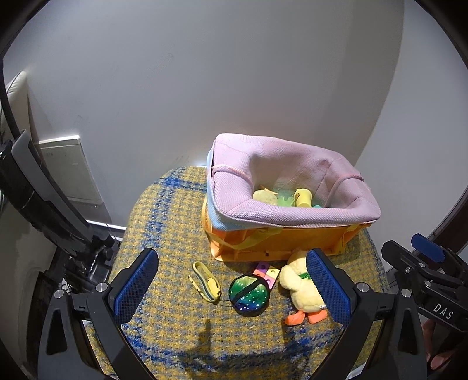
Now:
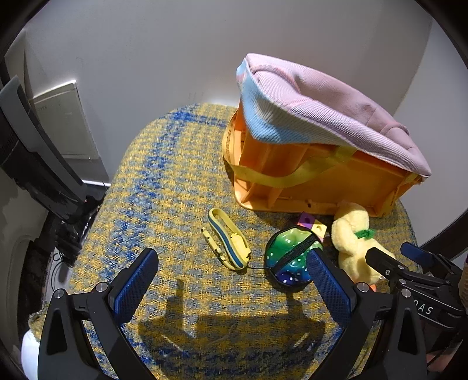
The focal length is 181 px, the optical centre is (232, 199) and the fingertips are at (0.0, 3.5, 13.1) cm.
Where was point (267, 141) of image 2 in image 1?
[219, 229]
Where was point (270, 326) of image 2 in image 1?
[235, 338]
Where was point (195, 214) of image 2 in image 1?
[184, 265]
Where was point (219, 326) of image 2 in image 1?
[201, 336]
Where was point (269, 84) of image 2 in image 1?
[221, 189]
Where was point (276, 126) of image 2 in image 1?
[223, 222]
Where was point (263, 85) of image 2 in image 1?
[215, 192]
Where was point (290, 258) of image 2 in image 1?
[242, 295]
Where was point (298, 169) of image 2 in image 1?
[245, 239]
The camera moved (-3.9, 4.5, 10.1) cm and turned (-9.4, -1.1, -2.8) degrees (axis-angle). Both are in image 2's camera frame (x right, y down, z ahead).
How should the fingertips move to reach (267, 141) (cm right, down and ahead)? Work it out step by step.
Same point in image 1: (219, 229)
Lens distortion: too large to triangulate
Estimated depth: about 13.1 cm
Right of the camera: about 2.7 cm
Down from the camera: about -4.5 cm
From the fingertips = (right, down, depth) - fingertips = (2.7, -4.5, 13.1) - (0.0, 3.5, 13.1) = (2.7, -8.0, 0.0) cm
Between the fingers? no
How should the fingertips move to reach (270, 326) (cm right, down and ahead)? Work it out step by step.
Same point in image 1: (235, 338)
Lens distortion: too large to triangulate
Estimated depth: about 15.1 cm
Right of the camera: about 3.9 cm
Down from the camera: about 13.1 cm
From the fingertips = (right, down, depth) - fingertips = (3.9, 13.1, 15.1) - (0.0, 3.5, 13.1) = (3.9, 9.6, 2.0) cm
Between the fingers? no
